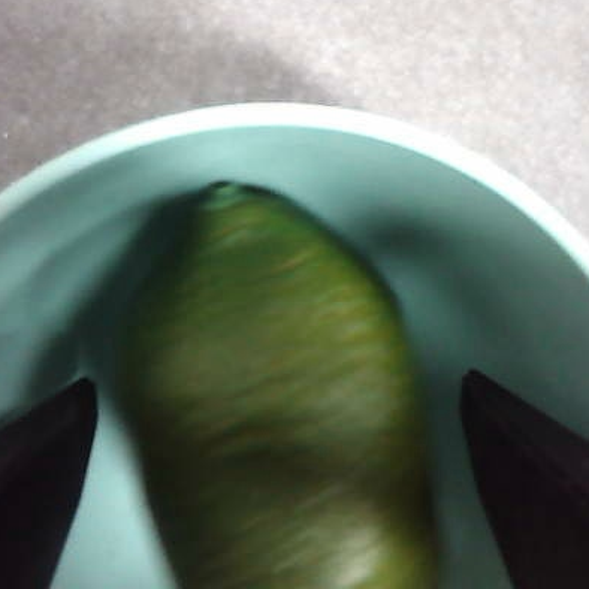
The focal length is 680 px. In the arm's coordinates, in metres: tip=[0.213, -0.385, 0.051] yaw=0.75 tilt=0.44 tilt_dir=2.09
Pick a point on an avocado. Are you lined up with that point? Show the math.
Avocado: at (272, 402)
Spot straight below the gripper: (287, 394)
Error right in the picture ≈ -0.005 m
Error up in the picture ≈ 0.003 m
Picture right, in the arm's axes = (cos(yaw), sin(yaw)) = (cos(0.75), sin(0.75)) = (0.732, 0.682)
Picture up, in the arm's axes = (-sin(yaw), cos(yaw)) = (-0.682, 0.732)
Move = error right * picture right + error up * picture up = -0.005 * (0.732, 0.682) + 0.003 * (-0.682, 0.732) = (-0.006, -0.001) m
New position = tip + move = (0.213, -0.385) + (-0.006, -0.001) = (0.207, -0.386) m
Distance to move = sqrt((-0.006)^2 + (-0.001)^2) = 0.006 m
Lined up (within 0.02 m)? 0.006 < 0.02, so yes
